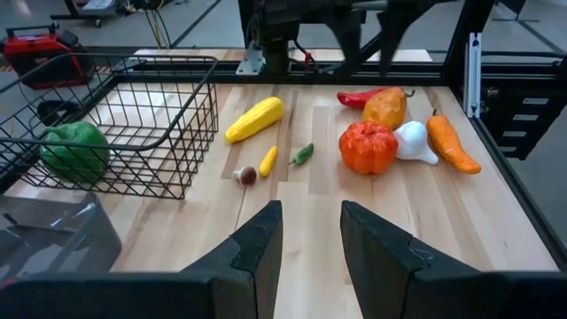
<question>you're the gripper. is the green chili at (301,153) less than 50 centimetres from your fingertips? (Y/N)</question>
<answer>Y.</answer>
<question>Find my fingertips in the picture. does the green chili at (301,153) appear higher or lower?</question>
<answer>The green chili at (301,153) is higher in the picture.</answer>
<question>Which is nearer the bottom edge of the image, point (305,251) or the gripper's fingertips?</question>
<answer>Point (305,251) is nearer the bottom of the image than the gripper's fingertips.</answer>
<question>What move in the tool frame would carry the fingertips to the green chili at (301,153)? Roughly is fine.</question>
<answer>The gripper should go 0.01 metres to the right, 0.08 metres down and 0.32 metres forward.</answer>
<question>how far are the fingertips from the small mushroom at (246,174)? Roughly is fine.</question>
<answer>The small mushroom at (246,174) is 0.30 metres away.</answer>
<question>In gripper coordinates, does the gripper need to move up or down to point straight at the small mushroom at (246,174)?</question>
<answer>Shift down.</answer>
